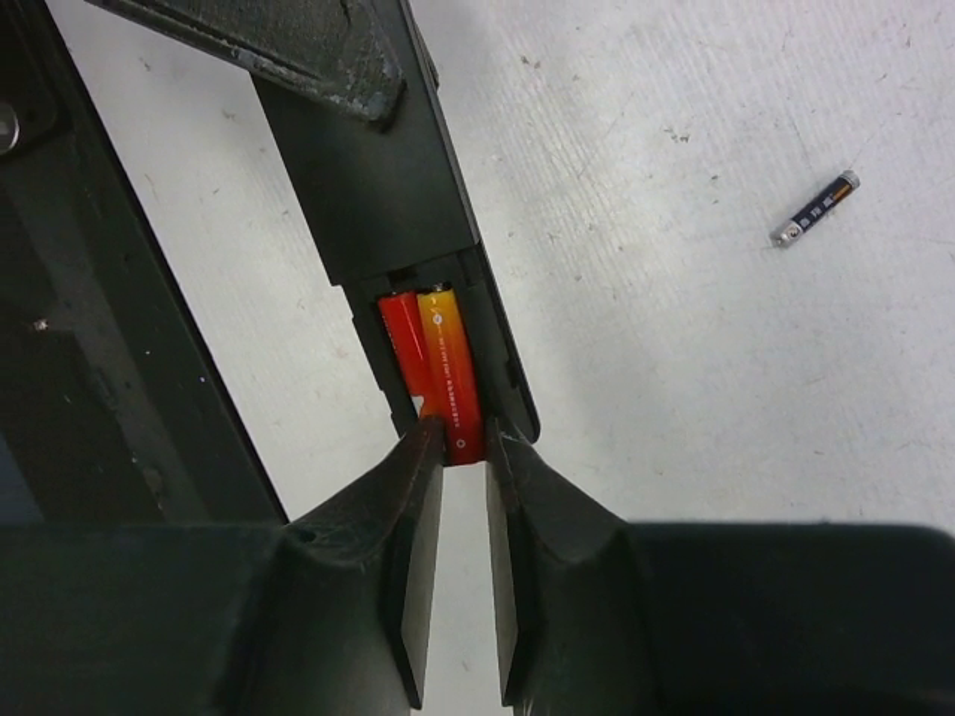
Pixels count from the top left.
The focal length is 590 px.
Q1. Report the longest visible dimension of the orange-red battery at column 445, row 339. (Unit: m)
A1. 0.043 m

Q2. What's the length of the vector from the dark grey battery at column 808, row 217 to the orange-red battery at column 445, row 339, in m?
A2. 0.213 m

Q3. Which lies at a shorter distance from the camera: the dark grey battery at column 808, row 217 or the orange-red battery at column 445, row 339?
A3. the orange-red battery

